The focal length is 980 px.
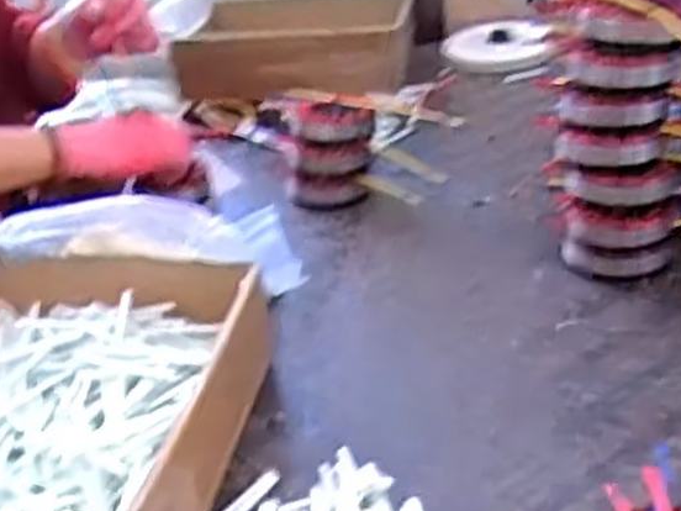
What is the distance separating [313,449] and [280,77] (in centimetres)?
72.8

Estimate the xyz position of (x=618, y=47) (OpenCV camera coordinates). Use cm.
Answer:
(21.9, -16.3, 77.9)

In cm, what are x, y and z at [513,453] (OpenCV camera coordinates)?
(11.6, 13.3, 64.9)

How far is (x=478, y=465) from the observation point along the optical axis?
639mm

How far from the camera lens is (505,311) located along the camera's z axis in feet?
2.63

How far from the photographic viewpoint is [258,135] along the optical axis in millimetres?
1182

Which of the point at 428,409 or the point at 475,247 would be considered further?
the point at 475,247

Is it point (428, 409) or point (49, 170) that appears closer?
point (428, 409)

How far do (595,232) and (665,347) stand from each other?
126mm

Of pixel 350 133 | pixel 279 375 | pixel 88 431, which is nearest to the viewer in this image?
pixel 88 431

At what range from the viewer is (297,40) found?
130.8 cm

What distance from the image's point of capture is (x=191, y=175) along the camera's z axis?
1.01 metres

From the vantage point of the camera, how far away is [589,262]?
847mm

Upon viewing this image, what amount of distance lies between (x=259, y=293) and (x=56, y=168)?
1.064 ft

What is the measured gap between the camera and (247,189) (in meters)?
1.08

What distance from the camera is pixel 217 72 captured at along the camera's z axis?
1.30 meters

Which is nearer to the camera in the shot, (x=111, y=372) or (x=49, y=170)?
(x=111, y=372)

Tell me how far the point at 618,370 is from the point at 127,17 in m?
0.58

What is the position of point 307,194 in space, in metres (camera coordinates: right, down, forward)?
(-0.034, -0.062, 1.010)

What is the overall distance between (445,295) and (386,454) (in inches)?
8.40

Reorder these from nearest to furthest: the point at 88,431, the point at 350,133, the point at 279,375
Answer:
1. the point at 88,431
2. the point at 279,375
3. the point at 350,133

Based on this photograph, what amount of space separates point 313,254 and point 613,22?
1.086ft

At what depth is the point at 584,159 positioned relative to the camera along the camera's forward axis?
808mm
